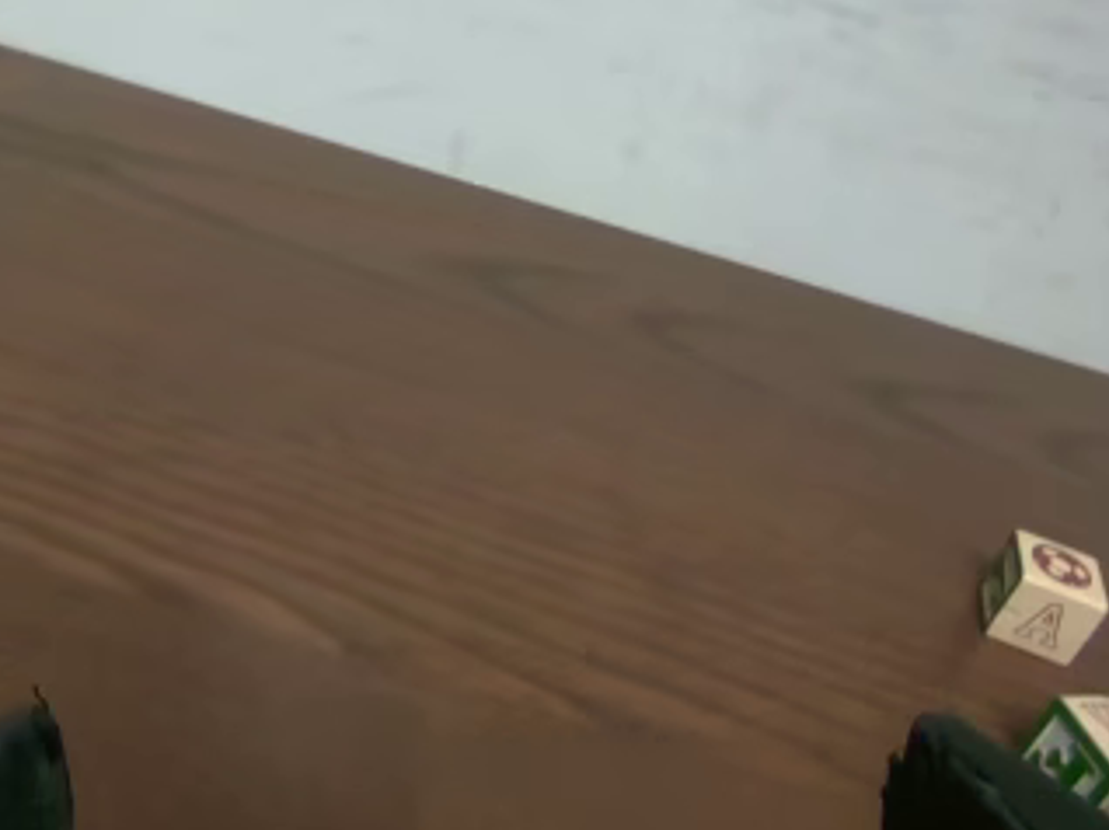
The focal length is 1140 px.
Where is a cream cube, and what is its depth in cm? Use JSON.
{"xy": [1044, 605], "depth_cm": 38.4}
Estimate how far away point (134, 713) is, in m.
0.28
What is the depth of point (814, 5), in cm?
54.2
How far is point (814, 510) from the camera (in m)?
0.43
